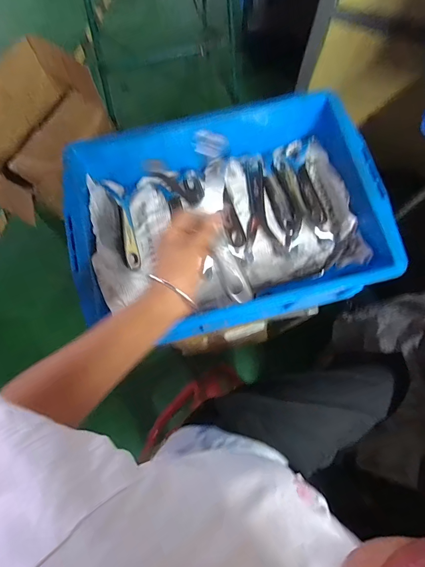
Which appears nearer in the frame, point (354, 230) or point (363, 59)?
point (354, 230)

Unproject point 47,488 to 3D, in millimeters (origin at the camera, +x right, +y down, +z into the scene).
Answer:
(-84, 104, 163)

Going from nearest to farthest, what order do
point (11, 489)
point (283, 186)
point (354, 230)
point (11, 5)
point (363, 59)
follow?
1. point (11, 489)
2. point (354, 230)
3. point (283, 186)
4. point (363, 59)
5. point (11, 5)

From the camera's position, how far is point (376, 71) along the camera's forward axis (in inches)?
35.15

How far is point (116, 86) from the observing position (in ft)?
4.660

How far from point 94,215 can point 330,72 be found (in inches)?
33.01

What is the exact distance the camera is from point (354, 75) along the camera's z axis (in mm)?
921

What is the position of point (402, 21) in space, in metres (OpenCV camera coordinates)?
(0.540, -0.744, 0.905)

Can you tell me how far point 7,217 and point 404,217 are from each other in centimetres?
144.1

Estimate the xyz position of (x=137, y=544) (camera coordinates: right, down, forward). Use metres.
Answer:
(-0.033, 0.117, 0.143)

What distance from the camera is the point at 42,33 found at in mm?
1493

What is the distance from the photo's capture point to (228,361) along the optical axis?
1.022 m

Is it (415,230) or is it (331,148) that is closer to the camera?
(331,148)

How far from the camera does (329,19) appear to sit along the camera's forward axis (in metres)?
0.824

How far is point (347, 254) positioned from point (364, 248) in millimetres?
35

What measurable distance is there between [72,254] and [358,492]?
0.849 metres

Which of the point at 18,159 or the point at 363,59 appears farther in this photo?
the point at 18,159

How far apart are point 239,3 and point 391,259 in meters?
1.379

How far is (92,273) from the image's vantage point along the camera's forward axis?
0.489m

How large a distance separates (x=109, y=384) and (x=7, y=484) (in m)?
0.139

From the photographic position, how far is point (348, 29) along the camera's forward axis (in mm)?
823

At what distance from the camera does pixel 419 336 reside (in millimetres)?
775

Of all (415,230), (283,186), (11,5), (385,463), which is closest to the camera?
(283,186)
